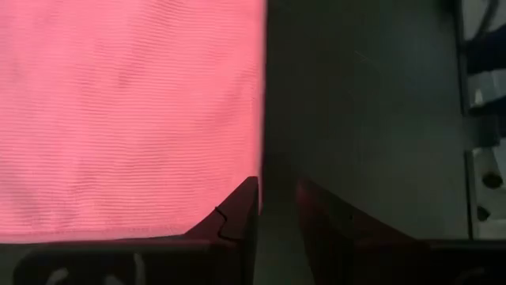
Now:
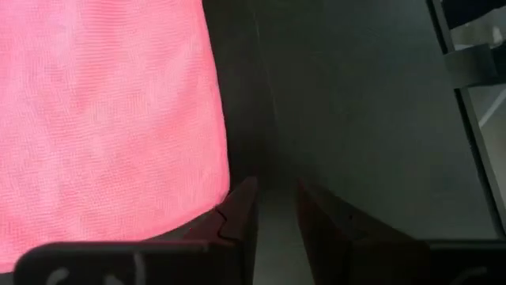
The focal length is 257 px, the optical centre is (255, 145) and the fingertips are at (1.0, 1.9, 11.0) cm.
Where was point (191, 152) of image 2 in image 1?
[223, 158]
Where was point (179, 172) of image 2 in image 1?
[205, 176]
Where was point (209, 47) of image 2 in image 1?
[261, 56]
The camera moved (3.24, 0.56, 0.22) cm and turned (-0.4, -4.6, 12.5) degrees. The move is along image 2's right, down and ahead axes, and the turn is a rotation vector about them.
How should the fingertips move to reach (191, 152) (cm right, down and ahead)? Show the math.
Match in image 1: (223, 158)
Lens distortion: small
Corrected for the turn = (223, 158) rotated by (0.4, 4.6, -12.5) degrees = (247, 160)
Shift in x = 247 - 191 = 56 px
Pixels from centre = 247 - 255 = -8 px
Depth = (focal length * move right - pixels from centre * move ahead) / shift = (257 * 3.24 - (-8) * 0.22) / 56 = (832.68 - (-1.76)) / 56 = 834.44 / 56 = 14.9 cm
Right of the camera = (x - centre x) * depth / focal length = (191 - 255) * 14.9 / 257 = -3.7 cm
Down from the camera = (y - centre y) * depth / focal length = (152 - 145) * 14.9 / 257 = 0.4 cm
From the fingertips = (right, down, depth) - fingertips = (-3.7, 0.4, 14.9) - (1.0, 1.9, 11.0) = (-4.7, -1.5, 3.9) cm
Would closing now pinch that exact spot? no
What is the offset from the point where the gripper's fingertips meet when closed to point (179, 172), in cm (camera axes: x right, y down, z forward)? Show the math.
Match in image 1: (205, 176)
Lens distortion: small
Corrected for the turn = (205, 176) rotated by (0.4, 4.6, -12.5) degrees = (234, 182)
Shift in x = 234 - 179 = 55 px
Pixels from centre = 234 - 255 = -21 px
Depth = (focal length * move right - pixels from centre * move ahead) / shift = (257 * 3.24 - (-21) * 0.22) / 55 = (832.68 - (-4.62)) / 55 = 837.3 / 55 = 15.2 cm
Right of the camera = (x - centre x) * depth / focal length = (179 - 255) * 15.2 / 257 = -4.5 cm
Down from the camera = (y - centre y) * depth / focal length = (172 - 145) * 15.2 / 257 = 1.6 cm
From the fingertips = (right, down, depth) - fingertips = (-4.5, 1.6, 15.2) - (1.0, 1.9, 11.0) = (-5.5, -0.3, 4.2) cm
Would closing now pinch that exact spot? no
